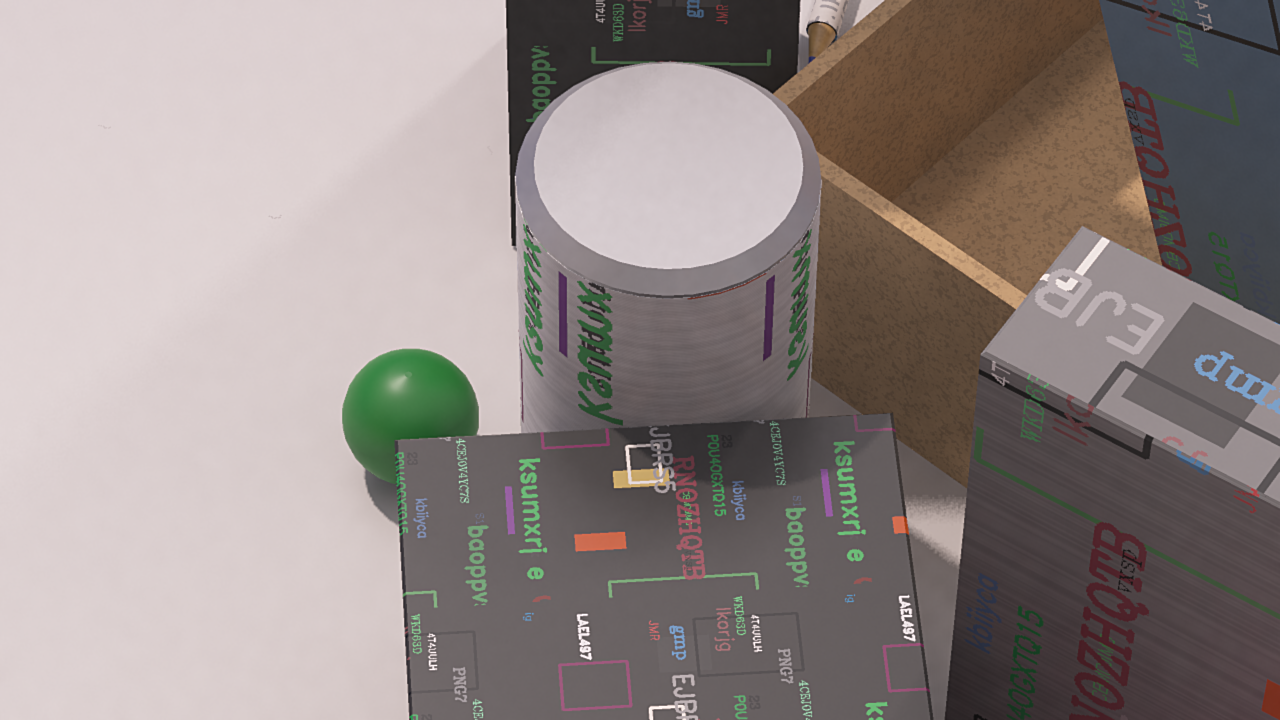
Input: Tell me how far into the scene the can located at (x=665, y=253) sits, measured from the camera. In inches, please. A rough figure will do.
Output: Approx. 41 inches.
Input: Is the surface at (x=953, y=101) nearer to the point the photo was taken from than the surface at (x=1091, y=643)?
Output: No.
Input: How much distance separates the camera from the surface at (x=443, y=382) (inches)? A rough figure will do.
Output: Approx. 44 inches.
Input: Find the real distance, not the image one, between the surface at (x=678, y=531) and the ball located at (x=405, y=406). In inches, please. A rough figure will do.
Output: Approx. 4 inches.
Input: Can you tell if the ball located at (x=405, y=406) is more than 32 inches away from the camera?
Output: Yes.
